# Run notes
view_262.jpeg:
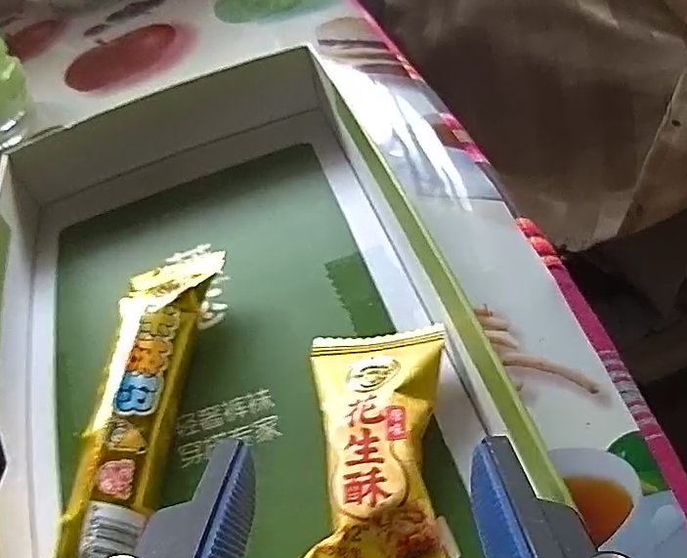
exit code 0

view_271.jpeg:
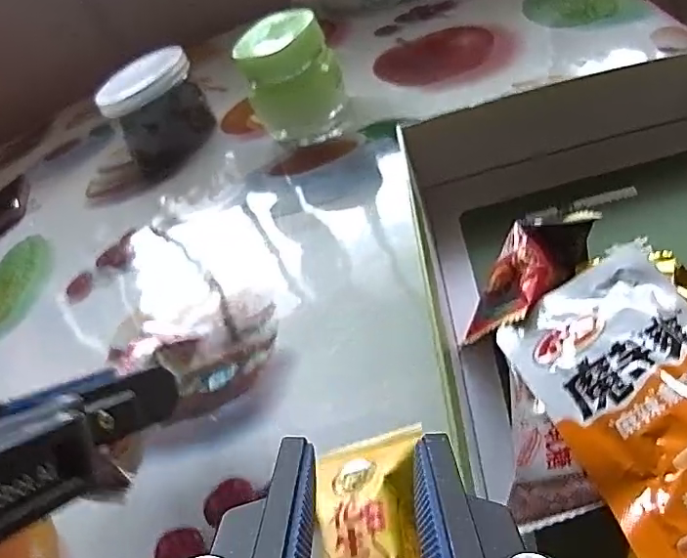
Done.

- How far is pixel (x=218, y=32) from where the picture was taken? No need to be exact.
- 592 millimeters.
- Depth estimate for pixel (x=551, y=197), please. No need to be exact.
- 233 millimeters.
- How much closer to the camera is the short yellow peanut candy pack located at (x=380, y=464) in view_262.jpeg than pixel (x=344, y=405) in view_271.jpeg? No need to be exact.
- 66 millimeters.
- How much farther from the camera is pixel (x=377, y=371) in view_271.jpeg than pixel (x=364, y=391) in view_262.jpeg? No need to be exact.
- 53 millimeters.
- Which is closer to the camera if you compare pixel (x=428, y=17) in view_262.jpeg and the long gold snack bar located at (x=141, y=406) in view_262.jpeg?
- The long gold snack bar located at (x=141, y=406) in view_262.jpeg.
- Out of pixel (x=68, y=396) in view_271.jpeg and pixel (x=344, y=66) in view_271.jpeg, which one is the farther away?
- Pixel (x=344, y=66) in view_271.jpeg.
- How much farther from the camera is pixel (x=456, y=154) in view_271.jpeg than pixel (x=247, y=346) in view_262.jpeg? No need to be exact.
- 58 millimeters.
